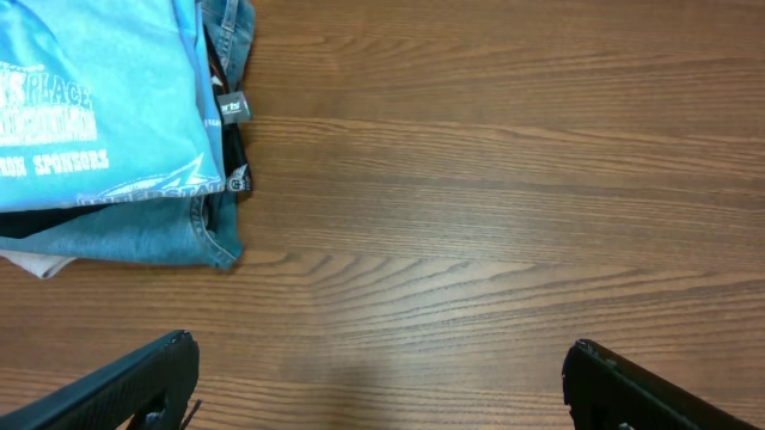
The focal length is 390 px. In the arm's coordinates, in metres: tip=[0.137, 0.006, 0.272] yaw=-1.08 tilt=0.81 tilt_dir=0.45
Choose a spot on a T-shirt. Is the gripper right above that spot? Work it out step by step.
T-shirt: at (97, 109)
Going straight down, the gripper lands at: (370, 358)
Gap right in the picture ~ -0.200 m
Gap up in the picture ~ 0.166 m
Picture right, in the arm's axes = (cos(yaw), sin(yaw)) = (cos(-1.08), sin(-1.08)) = (0.471, -0.882)
Picture up, in the arm's axes = (-sin(yaw), cos(yaw)) = (0.882, 0.471)
Move = gap right * picture right + gap up * picture up = -0.200 * (0.471, -0.882) + 0.166 * (0.882, 0.471) = (0.052, 0.255) m
Target = tip + move = (0.137, 0.006) + (0.052, 0.255) = (0.189, 0.261) m
Length of the move = sqrt(0.052**2 + 0.255**2) = 0.260 m
Lined up (within 0.02 m)? 0.260 >= 0.02, so no
